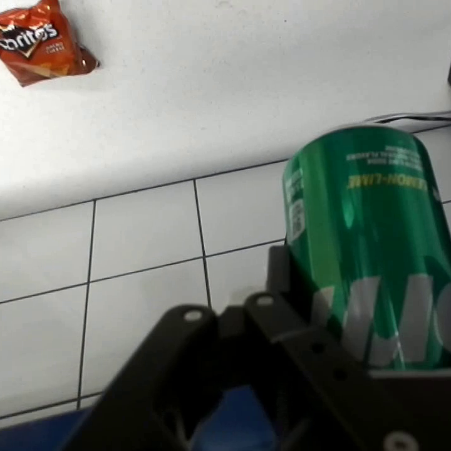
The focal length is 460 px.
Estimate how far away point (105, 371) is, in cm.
68.9
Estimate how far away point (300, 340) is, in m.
0.097
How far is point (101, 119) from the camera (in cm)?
79.5
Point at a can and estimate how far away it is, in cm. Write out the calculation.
Pixel: (370, 212)
Opposite edges: (299, 270), (449, 234)
Size in the image = √((449 - 299)² + (270 - 234)²) = 154 px
Real size ≈ 4.9 cm
Distance = focal length · real size / size in the image = 460 · 4.9 / 154 = 14.6 cm
